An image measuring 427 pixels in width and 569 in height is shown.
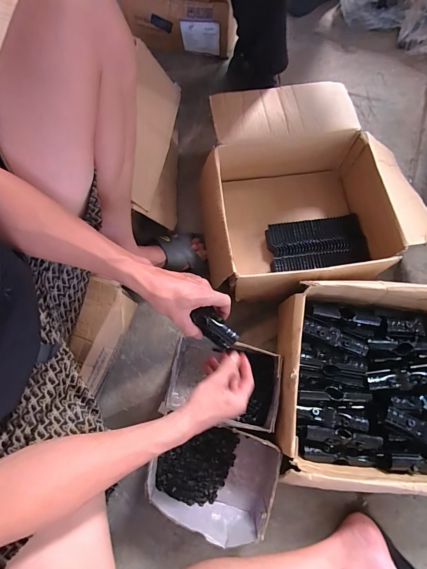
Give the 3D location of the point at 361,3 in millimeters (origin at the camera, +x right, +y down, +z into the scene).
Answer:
(400, -760, 855)

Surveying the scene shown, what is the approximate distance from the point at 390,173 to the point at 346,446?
0.54 meters

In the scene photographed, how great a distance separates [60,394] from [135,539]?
343mm

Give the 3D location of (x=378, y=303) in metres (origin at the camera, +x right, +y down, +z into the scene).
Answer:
(0.322, 0.037, 0.617)

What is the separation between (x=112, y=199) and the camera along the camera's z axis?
0.53 meters

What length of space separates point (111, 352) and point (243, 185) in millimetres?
470

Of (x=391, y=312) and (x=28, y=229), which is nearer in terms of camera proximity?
(x=28, y=229)

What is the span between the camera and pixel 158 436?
16.38 inches

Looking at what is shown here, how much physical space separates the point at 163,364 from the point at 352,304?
15.81 inches

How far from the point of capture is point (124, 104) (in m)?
0.41

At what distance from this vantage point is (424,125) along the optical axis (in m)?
0.82

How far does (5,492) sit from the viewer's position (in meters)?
0.33

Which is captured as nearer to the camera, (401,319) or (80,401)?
(80,401)

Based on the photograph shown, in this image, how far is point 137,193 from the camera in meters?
0.62

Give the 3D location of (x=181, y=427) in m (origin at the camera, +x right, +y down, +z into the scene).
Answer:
(-0.042, 0.191, 0.422)

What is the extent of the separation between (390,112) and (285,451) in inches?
34.28

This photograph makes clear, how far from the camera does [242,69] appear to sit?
0.78 metres

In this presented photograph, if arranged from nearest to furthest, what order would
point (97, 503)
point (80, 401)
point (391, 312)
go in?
point (97, 503) < point (80, 401) < point (391, 312)

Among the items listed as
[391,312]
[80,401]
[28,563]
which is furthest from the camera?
[391,312]

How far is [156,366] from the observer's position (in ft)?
2.14

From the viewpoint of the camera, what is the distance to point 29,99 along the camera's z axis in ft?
1.23

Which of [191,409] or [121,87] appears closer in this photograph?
[121,87]

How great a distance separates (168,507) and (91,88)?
2.029ft
